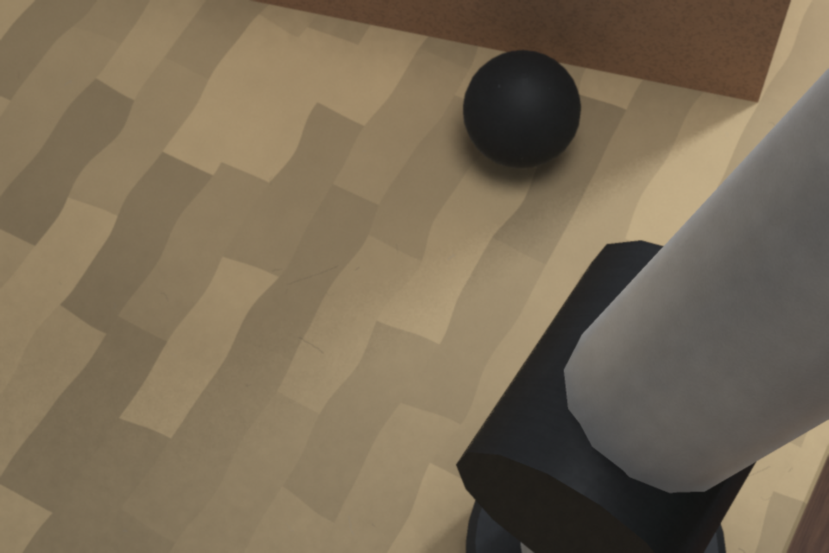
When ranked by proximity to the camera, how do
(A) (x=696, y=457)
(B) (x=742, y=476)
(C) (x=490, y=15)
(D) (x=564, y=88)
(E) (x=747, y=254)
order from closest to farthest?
1. (E) (x=747, y=254)
2. (A) (x=696, y=457)
3. (B) (x=742, y=476)
4. (D) (x=564, y=88)
5. (C) (x=490, y=15)

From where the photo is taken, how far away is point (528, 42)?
78.8cm

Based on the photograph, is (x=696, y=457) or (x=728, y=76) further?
(x=728, y=76)

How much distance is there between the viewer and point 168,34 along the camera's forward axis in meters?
0.81

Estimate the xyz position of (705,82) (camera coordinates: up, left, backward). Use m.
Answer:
(0.098, -0.147, -0.779)

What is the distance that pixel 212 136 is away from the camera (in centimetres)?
78.0

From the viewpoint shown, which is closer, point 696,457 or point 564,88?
point 696,457

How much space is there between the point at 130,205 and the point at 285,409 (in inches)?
5.38

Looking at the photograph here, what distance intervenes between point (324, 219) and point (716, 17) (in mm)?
212

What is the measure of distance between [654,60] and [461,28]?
0.10m

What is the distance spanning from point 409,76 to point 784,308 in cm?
47.6

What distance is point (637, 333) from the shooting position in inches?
16.37

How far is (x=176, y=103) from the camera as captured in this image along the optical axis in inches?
31.09

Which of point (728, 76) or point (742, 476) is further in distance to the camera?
point (728, 76)

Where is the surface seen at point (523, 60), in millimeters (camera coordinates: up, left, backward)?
(103, -52, -730)

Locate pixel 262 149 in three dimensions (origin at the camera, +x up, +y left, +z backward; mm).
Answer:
(64, 77, -776)

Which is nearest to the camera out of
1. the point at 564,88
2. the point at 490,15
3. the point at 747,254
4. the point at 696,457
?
the point at 747,254

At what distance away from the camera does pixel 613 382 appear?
439 millimetres

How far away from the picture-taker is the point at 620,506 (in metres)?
0.47

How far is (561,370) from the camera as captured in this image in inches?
19.32

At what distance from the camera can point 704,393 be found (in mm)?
395

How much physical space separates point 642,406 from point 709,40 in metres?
0.36
